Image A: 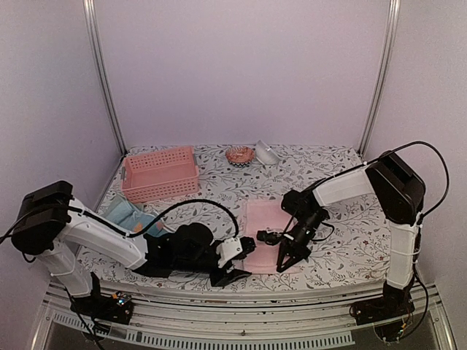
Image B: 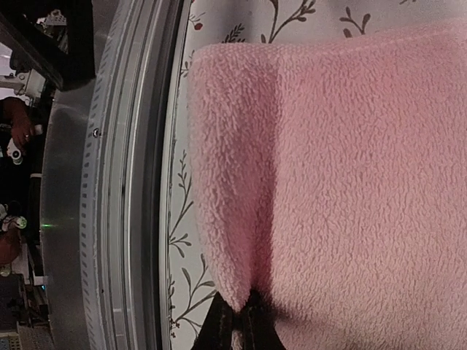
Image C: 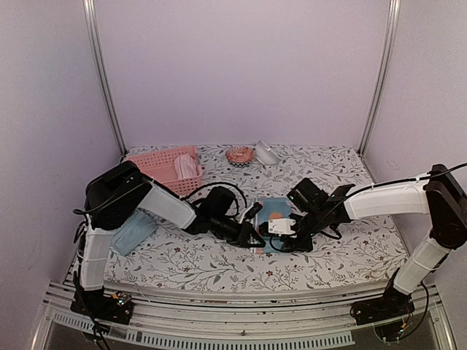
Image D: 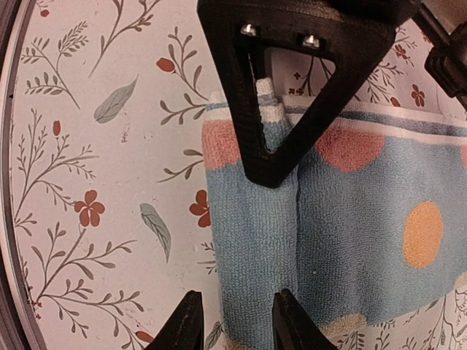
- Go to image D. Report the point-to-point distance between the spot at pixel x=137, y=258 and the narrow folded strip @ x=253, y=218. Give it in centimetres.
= 6.4
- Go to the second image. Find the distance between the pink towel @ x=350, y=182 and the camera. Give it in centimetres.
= 7.1
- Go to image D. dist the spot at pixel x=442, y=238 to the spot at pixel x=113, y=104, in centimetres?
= 22.7
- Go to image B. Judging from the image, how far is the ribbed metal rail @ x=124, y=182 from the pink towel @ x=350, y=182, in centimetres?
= 16.4
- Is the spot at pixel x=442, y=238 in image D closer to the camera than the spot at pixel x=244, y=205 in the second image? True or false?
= False.
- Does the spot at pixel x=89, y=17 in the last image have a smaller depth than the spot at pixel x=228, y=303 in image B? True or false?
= False.
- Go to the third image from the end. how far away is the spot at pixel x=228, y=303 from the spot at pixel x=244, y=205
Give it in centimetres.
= 3.5
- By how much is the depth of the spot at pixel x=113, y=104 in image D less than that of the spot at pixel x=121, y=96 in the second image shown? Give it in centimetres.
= 8.7
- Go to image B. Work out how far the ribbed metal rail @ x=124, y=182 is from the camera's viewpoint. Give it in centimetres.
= 18.1
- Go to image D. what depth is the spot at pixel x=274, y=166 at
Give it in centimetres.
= 9.9
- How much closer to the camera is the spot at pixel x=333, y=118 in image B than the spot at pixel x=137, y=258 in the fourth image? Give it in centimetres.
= 4.2
